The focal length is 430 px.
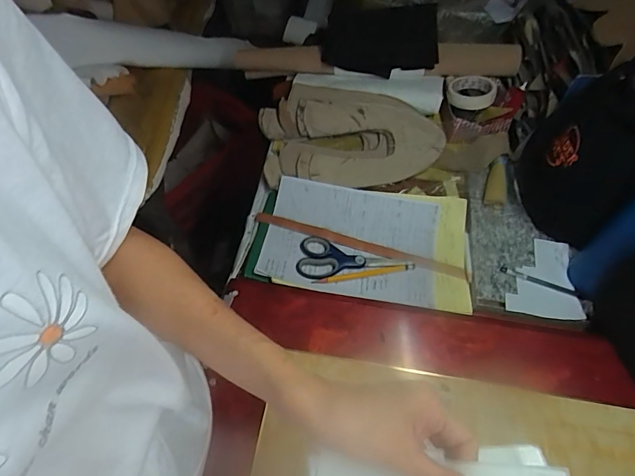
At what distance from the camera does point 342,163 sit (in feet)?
2.693

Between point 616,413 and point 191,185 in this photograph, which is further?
point 191,185

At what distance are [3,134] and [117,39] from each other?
0.980m

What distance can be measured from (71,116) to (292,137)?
61.8cm

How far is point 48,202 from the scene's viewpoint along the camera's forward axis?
22.1 cm

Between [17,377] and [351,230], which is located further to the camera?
[351,230]

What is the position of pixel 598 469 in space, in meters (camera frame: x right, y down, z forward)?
(0.360, 0.297, 0.544)

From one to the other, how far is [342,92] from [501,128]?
34.0 cm

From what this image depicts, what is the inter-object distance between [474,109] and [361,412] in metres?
0.818

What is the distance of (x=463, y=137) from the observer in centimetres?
89.4

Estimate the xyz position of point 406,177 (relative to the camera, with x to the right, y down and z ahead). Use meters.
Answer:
(0.175, -0.117, 0.831)

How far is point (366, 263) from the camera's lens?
0.718 m

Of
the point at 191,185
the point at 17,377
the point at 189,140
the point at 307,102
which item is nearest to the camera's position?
the point at 17,377

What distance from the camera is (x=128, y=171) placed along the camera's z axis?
32.8 cm

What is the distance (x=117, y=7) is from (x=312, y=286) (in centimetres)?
90.0

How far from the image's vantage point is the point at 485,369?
24.02 inches

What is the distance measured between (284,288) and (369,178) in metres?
0.289

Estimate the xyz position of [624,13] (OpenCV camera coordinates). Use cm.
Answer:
(67.1, -49.2, 93.0)

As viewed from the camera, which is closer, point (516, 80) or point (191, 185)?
point (516, 80)

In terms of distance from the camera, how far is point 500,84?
95.3cm

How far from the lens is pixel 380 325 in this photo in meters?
0.639

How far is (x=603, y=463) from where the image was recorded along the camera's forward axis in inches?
21.56

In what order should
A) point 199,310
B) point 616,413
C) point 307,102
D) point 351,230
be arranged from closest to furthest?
point 199,310 < point 616,413 < point 351,230 < point 307,102
